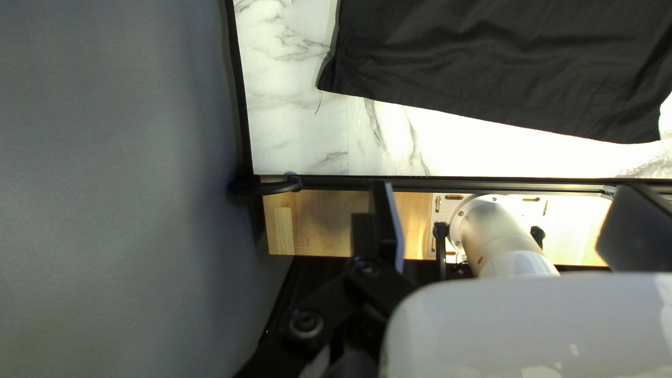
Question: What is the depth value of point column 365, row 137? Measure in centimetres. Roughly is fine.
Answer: 59 cm from the camera.

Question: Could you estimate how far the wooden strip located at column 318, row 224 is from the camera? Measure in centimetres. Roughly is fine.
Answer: Somewhere near 67 cm.

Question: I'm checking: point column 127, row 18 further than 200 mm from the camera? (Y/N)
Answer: Y

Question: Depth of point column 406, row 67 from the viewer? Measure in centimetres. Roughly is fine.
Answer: That's 54 cm.

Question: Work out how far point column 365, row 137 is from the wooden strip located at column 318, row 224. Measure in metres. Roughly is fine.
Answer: About 0.18 m apart.

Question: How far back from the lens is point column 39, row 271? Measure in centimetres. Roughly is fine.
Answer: Depth: 28 cm.

